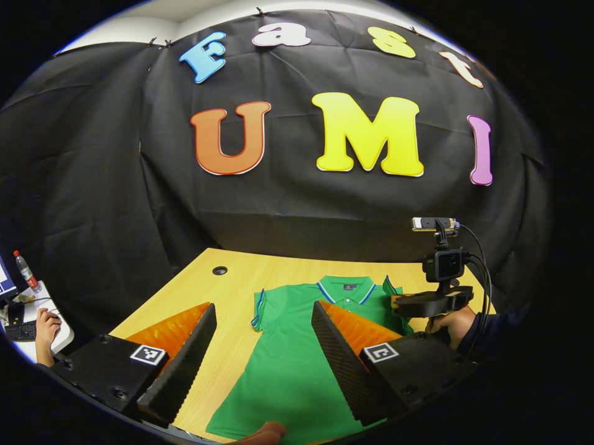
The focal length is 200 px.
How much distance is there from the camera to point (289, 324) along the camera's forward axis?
39.5 centimetres

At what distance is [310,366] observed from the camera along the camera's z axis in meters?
0.279

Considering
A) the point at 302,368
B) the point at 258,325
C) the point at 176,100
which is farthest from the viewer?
the point at 176,100

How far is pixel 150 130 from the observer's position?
0.529 m

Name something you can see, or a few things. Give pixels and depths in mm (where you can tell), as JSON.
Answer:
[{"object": "bottle", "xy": [24, 271]}, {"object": "shirt", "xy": [286, 370], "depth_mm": 271}]

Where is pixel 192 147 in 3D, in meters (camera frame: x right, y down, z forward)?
(-0.371, -0.320, 0.604)

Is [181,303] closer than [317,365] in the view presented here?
No

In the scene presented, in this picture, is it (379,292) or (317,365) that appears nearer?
(317,365)

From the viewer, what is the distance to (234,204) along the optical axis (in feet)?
2.093

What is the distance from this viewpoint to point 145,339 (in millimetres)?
66

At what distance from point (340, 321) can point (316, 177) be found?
51.2 cm

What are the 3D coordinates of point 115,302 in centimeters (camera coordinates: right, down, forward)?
(-73.2, 38.2, 48.8)

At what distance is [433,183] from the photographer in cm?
51.3

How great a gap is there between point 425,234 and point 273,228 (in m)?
0.519

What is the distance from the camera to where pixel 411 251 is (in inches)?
23.82

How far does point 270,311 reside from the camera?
43.2 centimetres

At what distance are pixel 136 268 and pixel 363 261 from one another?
34.86 inches

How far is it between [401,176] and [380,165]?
0.078 meters
